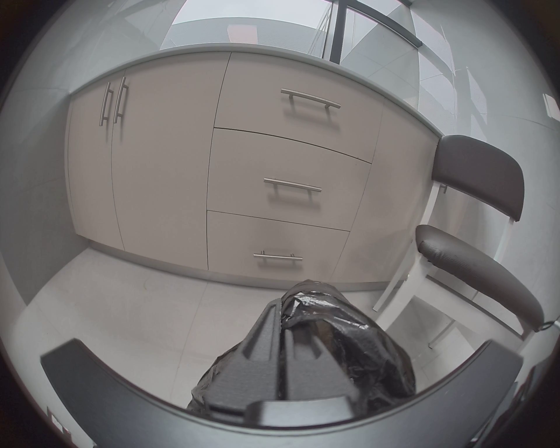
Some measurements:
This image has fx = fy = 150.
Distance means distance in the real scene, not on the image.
Going straight from the point at x=171, y=196 to the point at x=251, y=244 covers 28 centimeters.
Measured in 3D, the distance from the point at x=251, y=259 to the point at x=402, y=152 is 61 centimeters.
A straight line from the point at x=396, y=106 to the point at x=321, y=238 would be 49 centimeters long.
The estimated depth of the point at x=402, y=152 from the camera is 38 centimeters.
